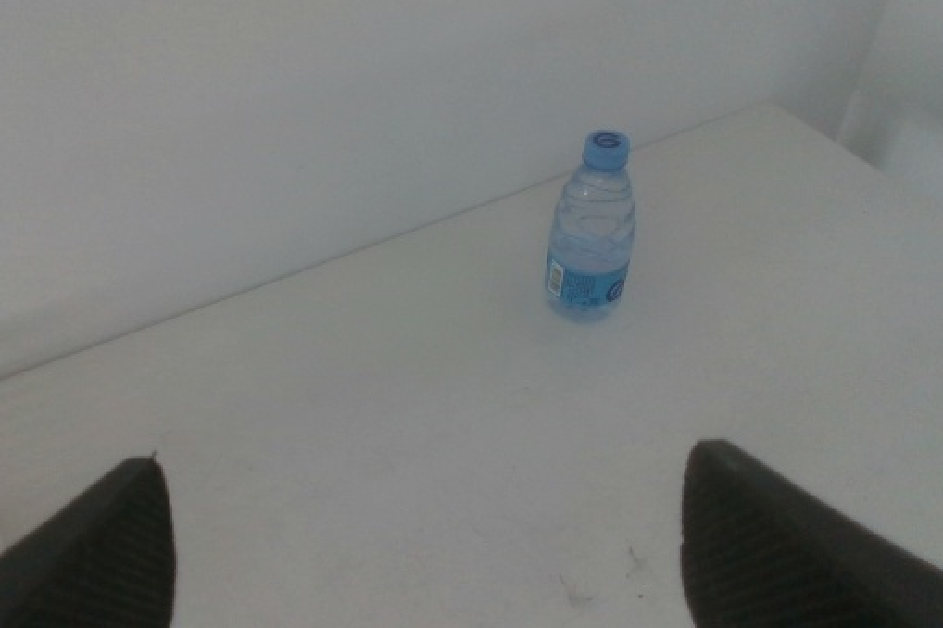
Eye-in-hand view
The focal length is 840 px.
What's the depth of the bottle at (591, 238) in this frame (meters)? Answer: 0.634 m or so.
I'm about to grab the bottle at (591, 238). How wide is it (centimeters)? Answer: Something like 6.2 cm.
